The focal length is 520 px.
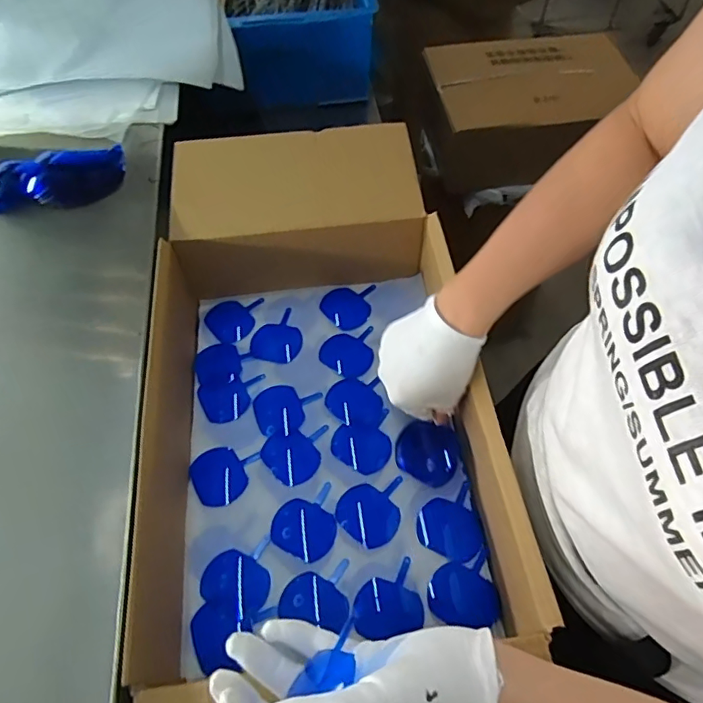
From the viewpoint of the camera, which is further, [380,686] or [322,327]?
[322,327]

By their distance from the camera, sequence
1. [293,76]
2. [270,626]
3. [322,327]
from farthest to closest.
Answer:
[293,76] → [322,327] → [270,626]

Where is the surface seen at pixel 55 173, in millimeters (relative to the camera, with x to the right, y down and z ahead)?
(-313, -188, 546)

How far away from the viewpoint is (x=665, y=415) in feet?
0.643

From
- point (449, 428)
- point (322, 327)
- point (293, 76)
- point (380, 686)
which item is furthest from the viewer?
point (293, 76)

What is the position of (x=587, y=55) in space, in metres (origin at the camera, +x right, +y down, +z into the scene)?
(0.464, -0.581, 1.012)

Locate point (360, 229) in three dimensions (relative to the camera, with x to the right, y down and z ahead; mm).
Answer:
(9, -130, 548)

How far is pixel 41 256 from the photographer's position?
1.690 ft

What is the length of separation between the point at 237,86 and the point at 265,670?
67.8cm

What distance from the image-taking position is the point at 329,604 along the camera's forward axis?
1.560 feet

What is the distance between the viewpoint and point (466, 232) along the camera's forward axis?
1.078 m

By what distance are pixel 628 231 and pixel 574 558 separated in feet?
0.796

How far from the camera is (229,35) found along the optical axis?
0.708 metres

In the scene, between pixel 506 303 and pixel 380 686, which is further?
pixel 506 303

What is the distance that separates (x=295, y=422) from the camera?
535 mm

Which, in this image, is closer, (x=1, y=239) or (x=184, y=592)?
(x=184, y=592)

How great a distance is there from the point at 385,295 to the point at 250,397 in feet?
0.658

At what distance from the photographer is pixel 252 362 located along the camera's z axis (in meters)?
0.570

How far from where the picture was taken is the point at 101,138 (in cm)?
59.3

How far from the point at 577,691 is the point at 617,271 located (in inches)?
8.05

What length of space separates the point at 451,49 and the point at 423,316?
0.834 meters

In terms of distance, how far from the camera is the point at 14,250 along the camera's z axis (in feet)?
1.691

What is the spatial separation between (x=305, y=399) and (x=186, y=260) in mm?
196
